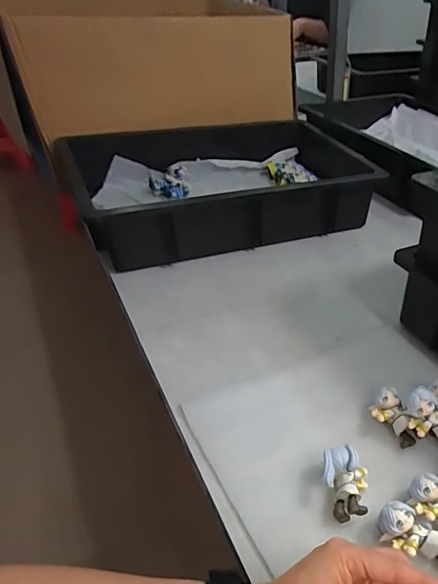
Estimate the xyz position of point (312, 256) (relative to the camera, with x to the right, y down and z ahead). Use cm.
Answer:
(15.0, -4.8, 68.8)

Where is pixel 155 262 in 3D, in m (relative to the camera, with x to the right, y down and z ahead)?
(-0.079, -0.030, 0.675)

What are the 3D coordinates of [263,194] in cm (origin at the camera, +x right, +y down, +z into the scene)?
(7.0, -12.6, 65.0)

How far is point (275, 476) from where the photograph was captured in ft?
1.194

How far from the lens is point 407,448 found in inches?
14.35

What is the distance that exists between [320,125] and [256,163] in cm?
18.3

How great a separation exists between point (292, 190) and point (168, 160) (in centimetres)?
29.0

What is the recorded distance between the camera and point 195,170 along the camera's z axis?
898mm

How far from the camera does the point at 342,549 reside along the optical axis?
24.4 centimetres

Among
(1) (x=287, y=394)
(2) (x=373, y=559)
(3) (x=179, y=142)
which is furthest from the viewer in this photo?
(3) (x=179, y=142)

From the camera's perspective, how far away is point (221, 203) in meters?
0.640

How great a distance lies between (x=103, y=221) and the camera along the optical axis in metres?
0.606

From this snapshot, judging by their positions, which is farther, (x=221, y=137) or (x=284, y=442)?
(x=221, y=137)

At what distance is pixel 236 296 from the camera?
0.600 metres

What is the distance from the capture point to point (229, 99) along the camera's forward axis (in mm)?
992

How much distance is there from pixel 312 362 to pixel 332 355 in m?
0.027

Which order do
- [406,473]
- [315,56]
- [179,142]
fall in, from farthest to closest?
[315,56], [179,142], [406,473]

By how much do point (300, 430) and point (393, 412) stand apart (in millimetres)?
93

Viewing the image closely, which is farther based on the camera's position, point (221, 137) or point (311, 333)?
point (221, 137)

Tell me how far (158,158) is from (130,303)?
34.6 centimetres

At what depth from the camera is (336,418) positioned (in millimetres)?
411

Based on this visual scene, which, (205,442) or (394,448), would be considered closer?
(394,448)

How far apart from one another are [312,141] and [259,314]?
49.8 centimetres
